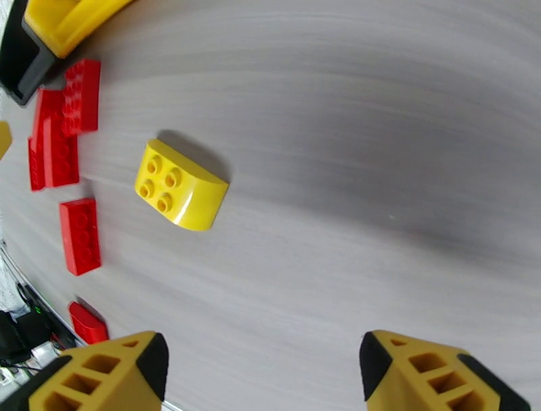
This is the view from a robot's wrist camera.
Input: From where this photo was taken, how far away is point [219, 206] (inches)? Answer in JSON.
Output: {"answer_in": 6.5}
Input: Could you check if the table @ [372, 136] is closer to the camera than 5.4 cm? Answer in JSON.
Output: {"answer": false}
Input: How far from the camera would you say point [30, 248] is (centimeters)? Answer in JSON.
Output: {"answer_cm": 31.4}
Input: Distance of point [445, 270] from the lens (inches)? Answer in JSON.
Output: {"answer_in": 4.8}
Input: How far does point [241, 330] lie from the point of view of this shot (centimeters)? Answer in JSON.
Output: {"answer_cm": 17.8}
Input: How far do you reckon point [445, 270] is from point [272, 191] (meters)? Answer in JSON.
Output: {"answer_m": 0.103}
